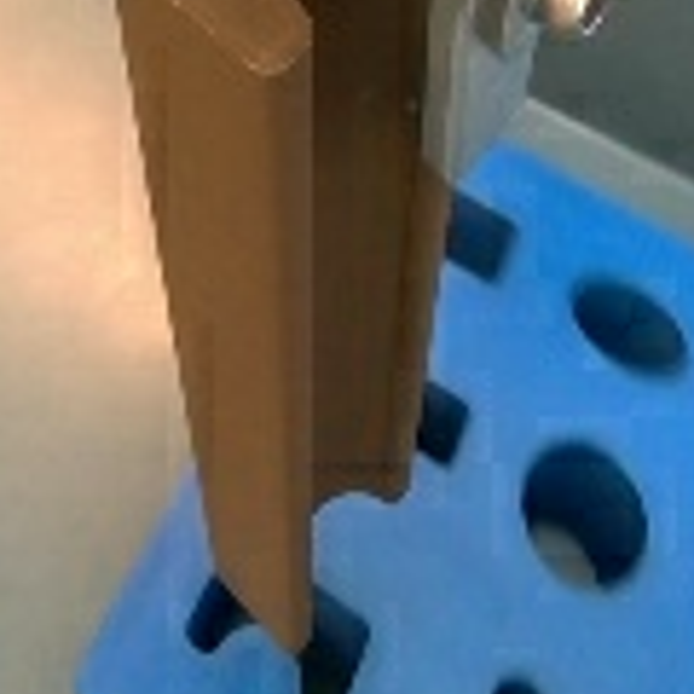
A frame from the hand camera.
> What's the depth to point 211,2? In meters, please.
0.109 meters
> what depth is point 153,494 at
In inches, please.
13.9 inches
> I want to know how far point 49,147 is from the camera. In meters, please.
0.426 meters
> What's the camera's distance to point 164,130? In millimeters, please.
126 millimeters
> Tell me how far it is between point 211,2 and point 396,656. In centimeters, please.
20.6 centimeters
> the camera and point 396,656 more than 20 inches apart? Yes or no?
no
